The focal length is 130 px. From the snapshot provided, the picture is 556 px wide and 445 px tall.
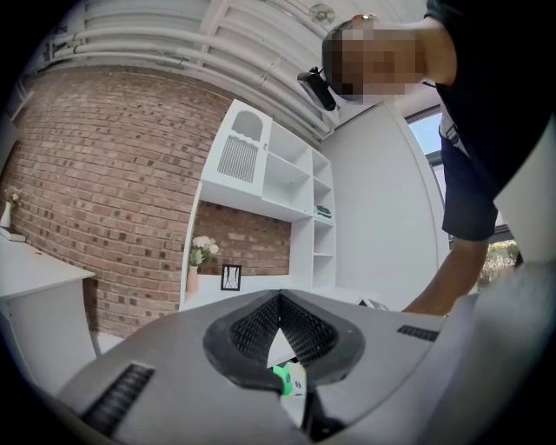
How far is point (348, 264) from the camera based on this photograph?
1189 mm

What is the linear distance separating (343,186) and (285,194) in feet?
2.54

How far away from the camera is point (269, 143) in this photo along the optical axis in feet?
3.48

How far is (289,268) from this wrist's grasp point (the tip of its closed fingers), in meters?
0.97

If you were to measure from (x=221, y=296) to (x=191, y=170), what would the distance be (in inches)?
33.03

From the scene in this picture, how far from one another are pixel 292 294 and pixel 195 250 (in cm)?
68.0

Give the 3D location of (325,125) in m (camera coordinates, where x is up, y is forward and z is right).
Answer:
(1.265, 1.439, 0.592)

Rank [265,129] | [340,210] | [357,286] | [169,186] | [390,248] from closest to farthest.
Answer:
[169,186], [265,129], [390,248], [357,286], [340,210]

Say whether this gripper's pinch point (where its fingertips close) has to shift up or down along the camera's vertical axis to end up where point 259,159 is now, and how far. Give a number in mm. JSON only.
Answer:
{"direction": "up", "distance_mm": 417}

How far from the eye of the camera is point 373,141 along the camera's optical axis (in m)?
1.19

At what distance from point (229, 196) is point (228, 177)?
0.13 metres

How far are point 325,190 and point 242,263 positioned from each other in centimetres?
96.9

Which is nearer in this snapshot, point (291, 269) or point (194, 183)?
point (194, 183)

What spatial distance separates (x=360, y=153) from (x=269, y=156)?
1.18 meters

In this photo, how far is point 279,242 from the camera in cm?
110.7

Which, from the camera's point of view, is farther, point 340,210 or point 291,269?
point 340,210

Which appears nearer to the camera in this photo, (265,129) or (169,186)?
(169,186)

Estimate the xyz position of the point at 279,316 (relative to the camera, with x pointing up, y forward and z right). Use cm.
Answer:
(-8.1, 9.8, -0.1)

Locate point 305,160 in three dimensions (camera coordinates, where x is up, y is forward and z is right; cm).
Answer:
(55.3, 109.7, 22.6)

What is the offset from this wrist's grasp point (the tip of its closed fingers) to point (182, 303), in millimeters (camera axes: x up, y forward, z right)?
(-267, 286, -388)

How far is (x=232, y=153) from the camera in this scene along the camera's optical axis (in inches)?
24.79

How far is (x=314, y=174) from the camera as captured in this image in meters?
1.37

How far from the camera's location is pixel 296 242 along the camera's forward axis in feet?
3.33

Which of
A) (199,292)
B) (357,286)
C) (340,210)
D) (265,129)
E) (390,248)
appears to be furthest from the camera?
(340,210)

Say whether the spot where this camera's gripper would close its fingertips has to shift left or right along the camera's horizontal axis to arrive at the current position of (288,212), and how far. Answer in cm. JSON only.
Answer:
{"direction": "right", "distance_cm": 5.3}

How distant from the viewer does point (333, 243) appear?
105.9cm

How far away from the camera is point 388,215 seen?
98.8 centimetres
